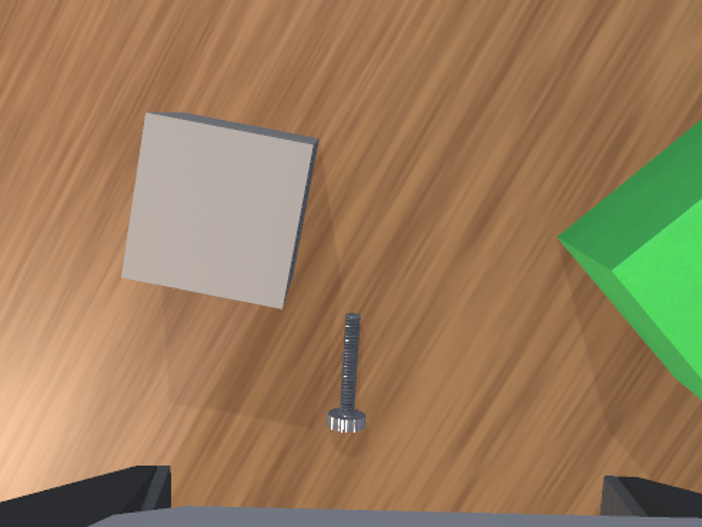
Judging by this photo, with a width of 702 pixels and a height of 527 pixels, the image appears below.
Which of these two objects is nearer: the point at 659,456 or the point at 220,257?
the point at 220,257

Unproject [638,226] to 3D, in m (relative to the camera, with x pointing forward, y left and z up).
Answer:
(0.227, -0.072, 0.009)

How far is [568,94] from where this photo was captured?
0.866 ft

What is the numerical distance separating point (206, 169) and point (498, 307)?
0.105m

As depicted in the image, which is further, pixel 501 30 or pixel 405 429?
pixel 405 429

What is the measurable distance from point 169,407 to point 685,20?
195 millimetres

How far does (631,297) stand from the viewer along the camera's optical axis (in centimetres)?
22.0

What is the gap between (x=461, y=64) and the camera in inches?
10.33

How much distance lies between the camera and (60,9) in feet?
0.853

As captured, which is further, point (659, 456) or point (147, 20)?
point (659, 456)

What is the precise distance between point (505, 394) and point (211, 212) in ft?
0.379

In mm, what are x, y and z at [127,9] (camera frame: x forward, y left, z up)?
(260, 66, 76)

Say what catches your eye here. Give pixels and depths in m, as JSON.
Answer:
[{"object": "block", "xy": [219, 207], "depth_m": 0.222}, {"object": "bolt", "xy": [348, 383], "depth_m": 0.271}]

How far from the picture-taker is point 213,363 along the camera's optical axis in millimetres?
279

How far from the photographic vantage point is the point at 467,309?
275mm

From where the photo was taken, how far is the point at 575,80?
0.263 meters

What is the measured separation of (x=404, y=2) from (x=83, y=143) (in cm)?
10.5

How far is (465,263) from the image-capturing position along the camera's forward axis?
0.273 metres
